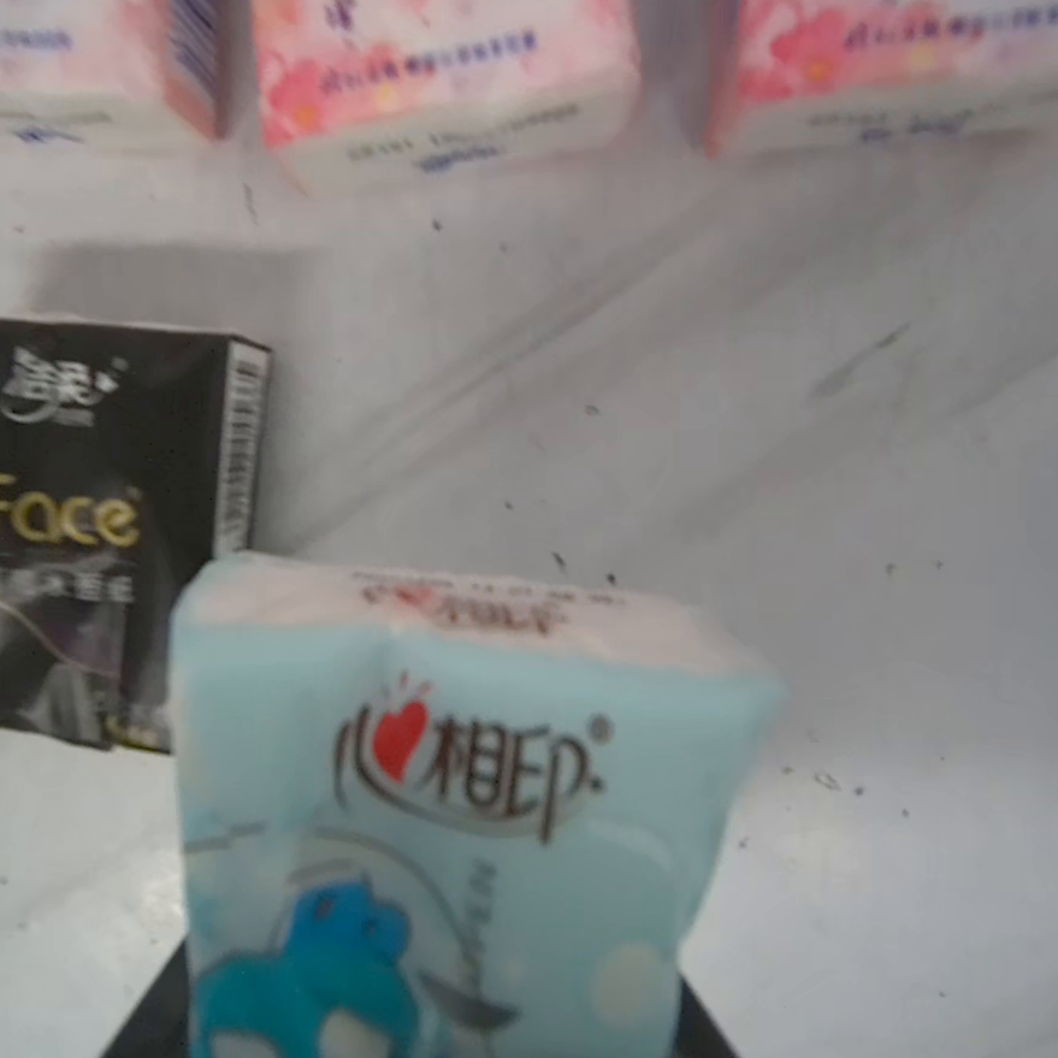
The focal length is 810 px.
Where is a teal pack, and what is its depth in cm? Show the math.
Location: (461, 755)
Opposite edges: (187, 887), (705, 887)
Size in pixels = 705 - 187 = 518 px
Real size ≈ 4.0 cm
Distance = focal length · real size / size in pixels = 810 · 4.0 / 518 = 6.3 cm
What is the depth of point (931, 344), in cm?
12.7
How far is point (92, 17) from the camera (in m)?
0.114
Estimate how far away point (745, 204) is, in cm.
12.9
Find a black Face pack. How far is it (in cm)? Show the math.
Location: (107, 419)
Opposite edges: (90, 745), (119, 326)
Size in pixels = √((119 - 90)² + (745 - 326)²) = 420 px
Real size ≈ 6.2 cm
Distance = focal length · real size / size in pixels = 810 · 6.2 / 420 = 12.0 cm
